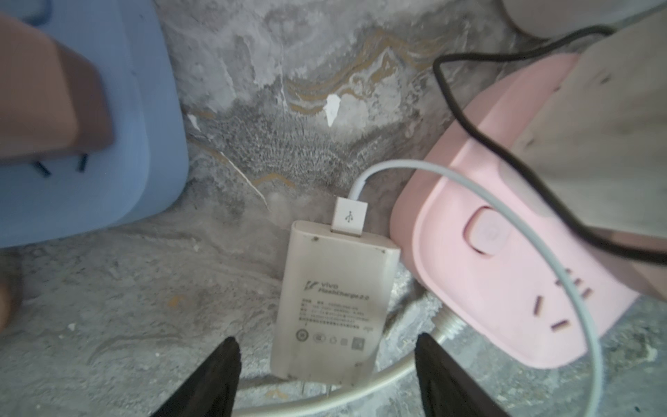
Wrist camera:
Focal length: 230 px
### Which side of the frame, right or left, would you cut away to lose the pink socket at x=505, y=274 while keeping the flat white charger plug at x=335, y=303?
right

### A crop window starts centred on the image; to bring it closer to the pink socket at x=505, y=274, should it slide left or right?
right

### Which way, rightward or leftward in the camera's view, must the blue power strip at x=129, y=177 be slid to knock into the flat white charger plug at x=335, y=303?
rightward

